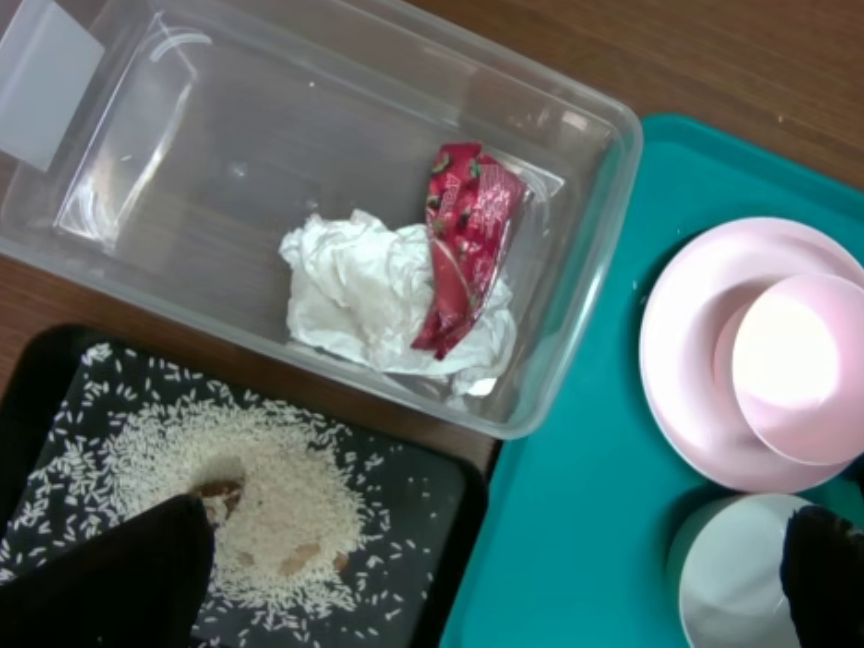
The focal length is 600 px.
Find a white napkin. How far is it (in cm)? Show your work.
Pixel: (360, 294)
Endpoints: (375, 370), (418, 226)
Size in the image = sqrt((418 - 375)**2 + (370 - 226)**2) = 150 px
Real size ~ 8.8 cm
Distance from the camera = focal length * real size / size in the image = 600 * 8.8 / 150 = 35.2 cm
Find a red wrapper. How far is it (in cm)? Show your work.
Pixel: (475, 189)
Endpoints: (420, 348), (487, 157)
Size in the image = sqrt((487 - 420)**2 + (348 - 157)**2) = 202 px
Real size ~ 12.2 cm
Distance from the camera = focal length * real size / size in the image = 600 * 12.2 / 202 = 36.2 cm
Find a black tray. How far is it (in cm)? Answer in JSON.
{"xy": [48, 379], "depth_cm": 35.3}
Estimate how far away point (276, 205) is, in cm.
37.9
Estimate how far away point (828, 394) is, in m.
0.42
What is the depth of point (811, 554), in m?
0.09
